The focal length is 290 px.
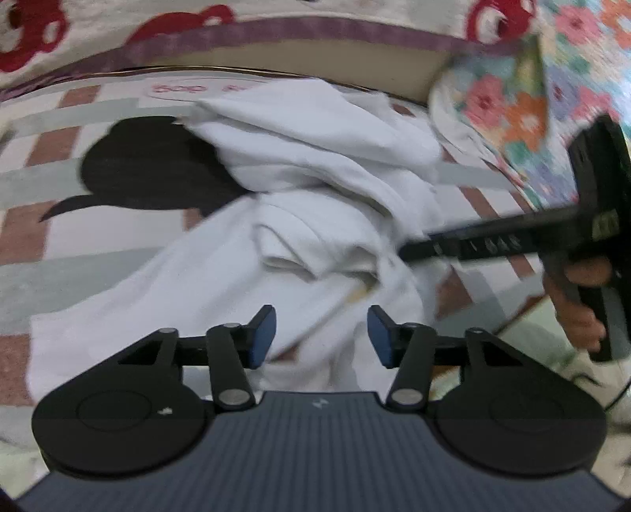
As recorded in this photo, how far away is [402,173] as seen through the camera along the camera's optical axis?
275 millimetres

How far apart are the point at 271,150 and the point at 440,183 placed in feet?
0.991

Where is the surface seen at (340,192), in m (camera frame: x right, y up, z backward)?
(0.021, 0.048, -0.259)

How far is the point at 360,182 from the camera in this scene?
0.244 metres

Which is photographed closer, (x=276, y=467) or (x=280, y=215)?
(x=276, y=467)

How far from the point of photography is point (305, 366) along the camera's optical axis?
19.4 centimetres

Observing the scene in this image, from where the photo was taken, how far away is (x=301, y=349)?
0.660 ft

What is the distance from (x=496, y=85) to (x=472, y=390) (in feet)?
2.779

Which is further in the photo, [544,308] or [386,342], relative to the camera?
[544,308]

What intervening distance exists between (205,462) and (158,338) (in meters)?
0.056

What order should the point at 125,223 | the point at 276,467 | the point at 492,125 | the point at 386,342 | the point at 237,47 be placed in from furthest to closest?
1. the point at 492,125
2. the point at 237,47
3. the point at 125,223
4. the point at 386,342
5. the point at 276,467

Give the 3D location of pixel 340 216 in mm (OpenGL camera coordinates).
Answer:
(19, 25, -243)

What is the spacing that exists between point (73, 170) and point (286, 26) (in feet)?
1.366

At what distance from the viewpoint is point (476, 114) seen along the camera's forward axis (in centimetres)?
66.7

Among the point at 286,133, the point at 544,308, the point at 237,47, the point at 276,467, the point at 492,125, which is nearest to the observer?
the point at 276,467

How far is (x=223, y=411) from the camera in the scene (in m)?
0.058

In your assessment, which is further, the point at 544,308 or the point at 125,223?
the point at 544,308

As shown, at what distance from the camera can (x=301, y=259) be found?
0.228 metres

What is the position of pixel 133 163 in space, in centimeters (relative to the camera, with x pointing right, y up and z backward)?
(-19.2, 8.7, -25.6)

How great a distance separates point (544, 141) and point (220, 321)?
83.1 cm

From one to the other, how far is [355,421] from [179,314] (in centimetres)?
17.1

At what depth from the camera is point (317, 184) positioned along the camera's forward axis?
10.40 inches

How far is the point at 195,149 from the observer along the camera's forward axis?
0.971 ft
